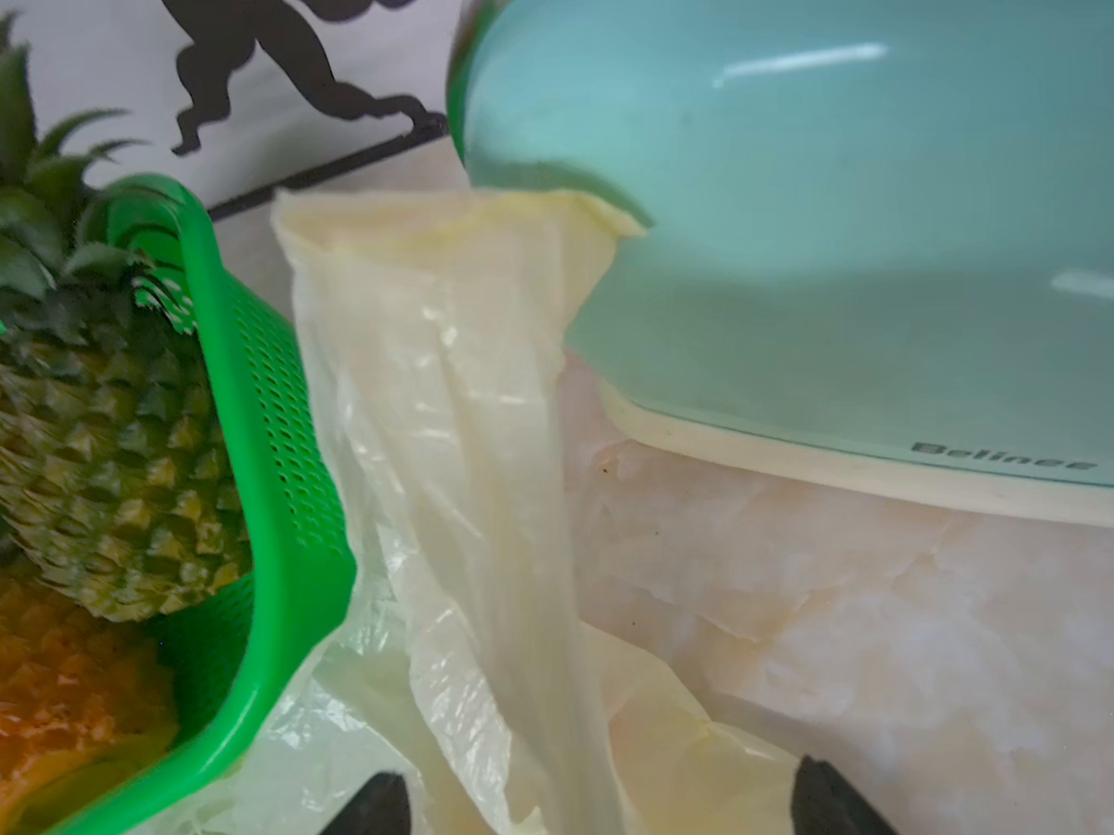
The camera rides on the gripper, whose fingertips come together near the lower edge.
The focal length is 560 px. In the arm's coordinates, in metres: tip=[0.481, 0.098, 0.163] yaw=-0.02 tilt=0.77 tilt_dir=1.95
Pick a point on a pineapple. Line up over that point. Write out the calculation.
Pineapple: at (97, 439)
Going straight down, the gripper lands at: (727, 700)
Gap right in the picture ≈ -0.231 m
Gap up in the picture ≈ 0.094 m
Picture right, in the arm's axes = (cos(yaw), sin(yaw)) = (cos(-0.02), sin(-0.02)) = (1.000, -0.020)
Picture up, in the arm's axes = (-sin(yaw), cos(yaw)) = (0.020, 1.000)
Move = gap right × picture right + gap up × picture up = -0.231 × (1.000, -0.020) + 0.094 × (0.020, 1.000) = (-0.229, 0.099) m
Target = tip + move = (0.481, 0.098) + (-0.229, 0.099) = (0.252, 0.197) m
Length of the move = √((-0.229)² + 0.099²) = 0.249 m
Already lined up (within 0.02 m)? 0.249 ≥ 0.02, so no
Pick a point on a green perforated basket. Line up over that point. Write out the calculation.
Green perforated basket: at (253, 650)
Going straight down, the gripper lands at: (727, 700)
Gap right in the picture ≈ -0.147 m
Gap up in the picture ≈ 0.019 m
Picture right, in the arm's axes = (cos(yaw), sin(yaw)) = (cos(-0.02), sin(-0.02)) = (1.000, -0.020)
Picture up, in the arm's axes = (-sin(yaw), cos(yaw)) = (0.020, 1.000)
Move = gap right × picture right + gap up × picture up = -0.147 × (1.000, -0.020) + 0.019 × (0.020, 1.000) = (-0.147, 0.022) m
Target = tip + move = (0.481, 0.098) + (-0.147, 0.022) = (0.334, 0.120) m
Length of the move = √((-0.147)² + 0.022²) = 0.149 m
Already lined up (within 0.02 m)? 0.149 ≥ 0.02, so no
